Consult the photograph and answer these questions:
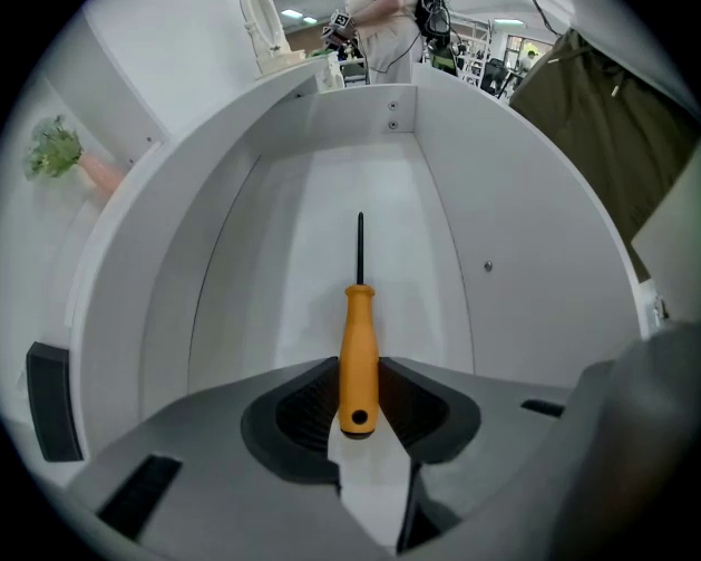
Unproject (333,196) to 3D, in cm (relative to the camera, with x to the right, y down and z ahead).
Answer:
(-1.9, -9.6, 18.0)

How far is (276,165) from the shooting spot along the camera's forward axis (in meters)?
0.23

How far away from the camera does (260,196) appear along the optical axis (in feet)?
0.66

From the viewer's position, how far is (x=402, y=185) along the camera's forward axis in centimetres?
17.3

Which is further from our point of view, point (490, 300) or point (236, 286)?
point (236, 286)

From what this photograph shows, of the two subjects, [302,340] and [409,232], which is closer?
[302,340]

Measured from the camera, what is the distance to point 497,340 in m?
0.08

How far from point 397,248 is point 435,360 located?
0.324ft

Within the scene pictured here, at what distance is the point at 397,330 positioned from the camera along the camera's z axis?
123 mm

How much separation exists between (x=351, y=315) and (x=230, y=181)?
10.25 inches

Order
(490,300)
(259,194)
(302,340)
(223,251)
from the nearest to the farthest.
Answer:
(490,300)
(302,340)
(223,251)
(259,194)

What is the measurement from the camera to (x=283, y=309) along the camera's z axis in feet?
0.46

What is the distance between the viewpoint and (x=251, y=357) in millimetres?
130

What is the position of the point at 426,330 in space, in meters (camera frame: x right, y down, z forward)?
(0.058, 0.039, 0.120)

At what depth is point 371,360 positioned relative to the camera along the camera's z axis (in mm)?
96

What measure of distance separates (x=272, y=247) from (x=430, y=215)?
0.17 m

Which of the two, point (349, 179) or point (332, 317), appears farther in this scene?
point (349, 179)

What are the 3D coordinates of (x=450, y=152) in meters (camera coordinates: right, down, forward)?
(0.095, -0.122, 0.121)

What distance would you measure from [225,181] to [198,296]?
0.531ft

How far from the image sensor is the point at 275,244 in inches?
6.59

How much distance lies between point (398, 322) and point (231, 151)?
31.6 cm

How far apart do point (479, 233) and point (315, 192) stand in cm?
17.7

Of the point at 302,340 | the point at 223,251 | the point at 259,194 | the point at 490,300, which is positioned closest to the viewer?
the point at 490,300
